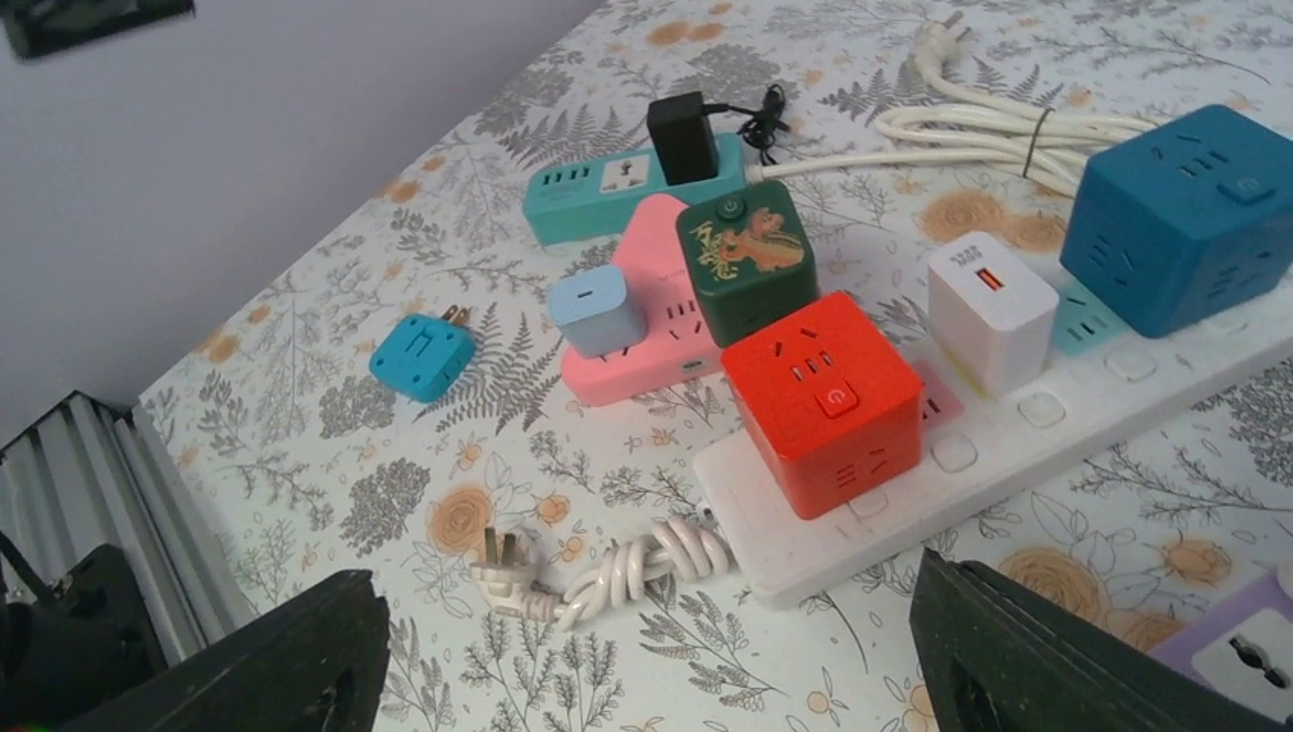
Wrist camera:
If I put my fingers on the left side of the small blue plug at (x=423, y=357), from the camera's view, are they between the small blue plug at (x=423, y=357) and the black adapter?
a. no
b. yes
Answer:
a
After spinning the image half a turn, is the small blue plug at (x=423, y=357) on the right-hand side?
a. yes
b. no
Answer:
a
If this photo were printed on clear film and viewed from the back, would the teal strip be on the right or left of the red cube at (x=824, y=401)?
a. left
b. right
Answer:
b
Switching sharp focus from the red cube at (x=824, y=401) to the small blue plug at (x=423, y=357), should the focus distance move farther or nearer?
a. nearer
b. farther
Answer:
b
Which of the red cube at (x=824, y=401) or the black adapter survives longer if the picture is cropped downward from its top?
a. the black adapter
b. the red cube
Answer:
b
